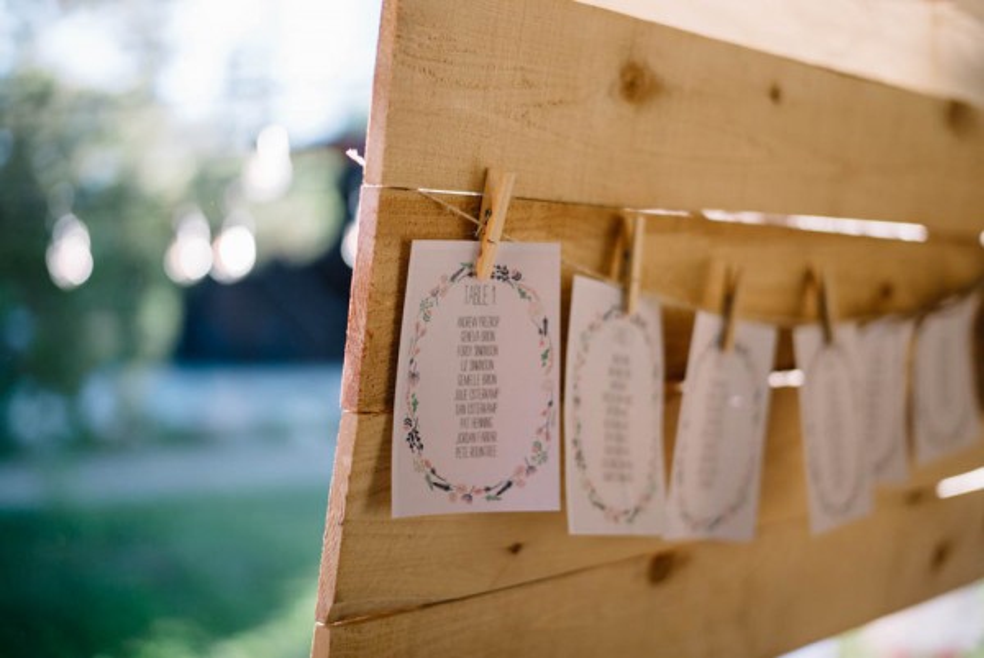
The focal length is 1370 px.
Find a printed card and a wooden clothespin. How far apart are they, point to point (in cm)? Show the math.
Printed card: pixel (478, 383), depth ≈ 84.0 cm
Wooden clothespin: pixel (492, 219), depth ≈ 82.8 cm
Difference across the image ≈ 10.0 cm
Depth difference = 84.0 - 82.8 = 1.2 cm
Distance = sqrt(difference across the image^2 + depth difference^2) = sqrt(10.0^2 + 1.2^2) = 10.1 cm
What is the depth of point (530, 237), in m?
0.869
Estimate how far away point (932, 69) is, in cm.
117.0
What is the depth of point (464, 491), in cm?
83.5
